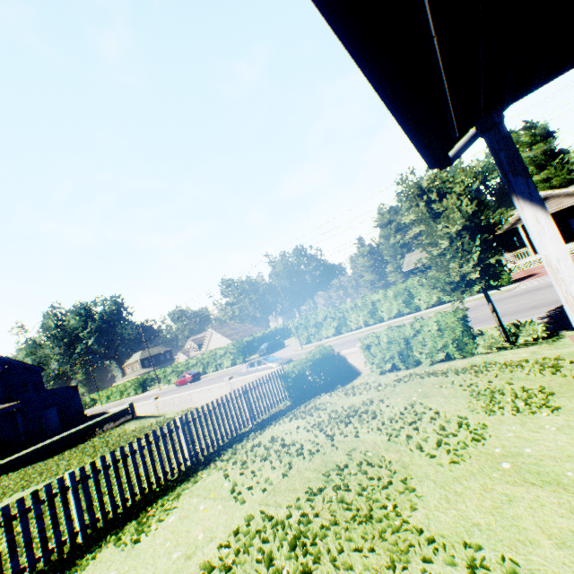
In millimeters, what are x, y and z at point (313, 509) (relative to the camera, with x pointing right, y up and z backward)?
(360, -3033, -3906)

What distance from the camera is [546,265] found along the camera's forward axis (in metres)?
2.91

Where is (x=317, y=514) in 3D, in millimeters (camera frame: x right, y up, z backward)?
(397, -3003, -3791)

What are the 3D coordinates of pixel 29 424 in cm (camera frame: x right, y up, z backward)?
(-2236, -1194, -2489)

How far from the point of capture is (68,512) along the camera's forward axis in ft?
17.3

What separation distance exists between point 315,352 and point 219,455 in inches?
323

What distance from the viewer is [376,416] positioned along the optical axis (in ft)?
20.9

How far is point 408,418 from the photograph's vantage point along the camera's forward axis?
18.8ft

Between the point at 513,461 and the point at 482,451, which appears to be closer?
the point at 513,461

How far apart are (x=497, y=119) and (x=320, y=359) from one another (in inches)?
459

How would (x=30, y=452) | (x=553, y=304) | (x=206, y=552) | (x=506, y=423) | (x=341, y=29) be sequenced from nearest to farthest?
(x=341, y=29)
(x=206, y=552)
(x=506, y=423)
(x=553, y=304)
(x=30, y=452)

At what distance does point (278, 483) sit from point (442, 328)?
866cm

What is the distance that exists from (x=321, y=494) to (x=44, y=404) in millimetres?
32362

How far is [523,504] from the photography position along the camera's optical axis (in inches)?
130

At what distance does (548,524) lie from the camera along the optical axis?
297cm

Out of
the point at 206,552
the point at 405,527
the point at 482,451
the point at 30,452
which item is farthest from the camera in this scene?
the point at 30,452

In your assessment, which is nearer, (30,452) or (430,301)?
(30,452)

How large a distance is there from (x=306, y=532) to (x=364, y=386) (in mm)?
7640

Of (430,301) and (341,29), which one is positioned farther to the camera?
(430,301)

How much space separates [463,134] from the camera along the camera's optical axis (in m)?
3.59

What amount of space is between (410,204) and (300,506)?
10.3 m

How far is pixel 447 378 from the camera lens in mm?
8086

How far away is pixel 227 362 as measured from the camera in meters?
42.8
